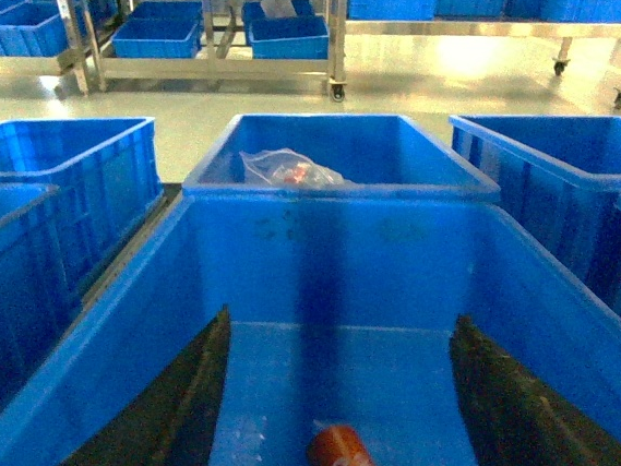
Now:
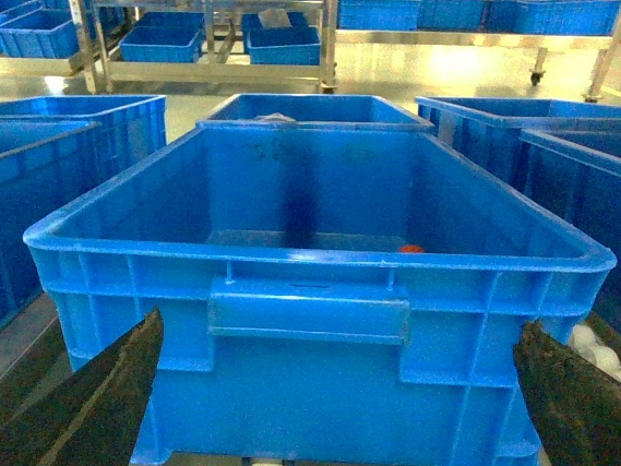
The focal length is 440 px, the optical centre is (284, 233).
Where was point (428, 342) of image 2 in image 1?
out of view
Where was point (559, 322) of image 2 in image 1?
out of view
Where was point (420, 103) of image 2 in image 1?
[456, 124]
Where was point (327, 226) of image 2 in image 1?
[357, 317]
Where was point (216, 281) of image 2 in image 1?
out of view
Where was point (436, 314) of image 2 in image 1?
out of view
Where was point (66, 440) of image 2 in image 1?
on the gripper
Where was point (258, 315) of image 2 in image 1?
out of view
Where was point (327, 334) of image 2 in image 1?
out of view
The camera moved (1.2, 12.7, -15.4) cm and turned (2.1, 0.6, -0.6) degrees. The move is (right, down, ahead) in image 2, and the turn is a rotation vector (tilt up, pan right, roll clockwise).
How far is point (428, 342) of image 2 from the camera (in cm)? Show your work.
In image 1: out of view, so can't triangulate
Depth ≈ 24.2 cm
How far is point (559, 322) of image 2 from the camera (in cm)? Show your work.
In image 1: out of view, so can't triangulate
Depth ≈ 23.5 cm
